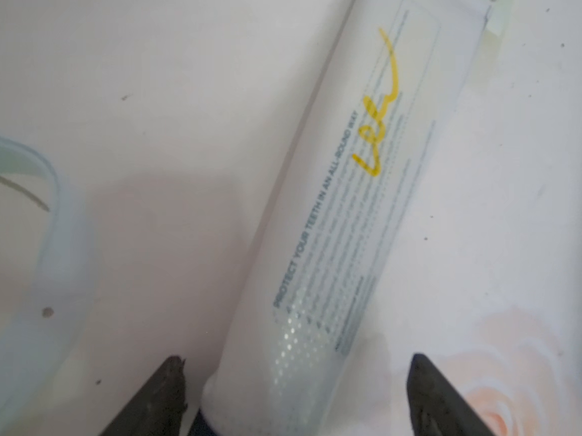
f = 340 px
TCP approach offset of the white toothpaste tube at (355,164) = 0.03 meters
the white toothpaste tube offset above or below gripper aim (wrist camera) = 0.05 meters up
left or right from the fingertips to the white toothpaste tube = right
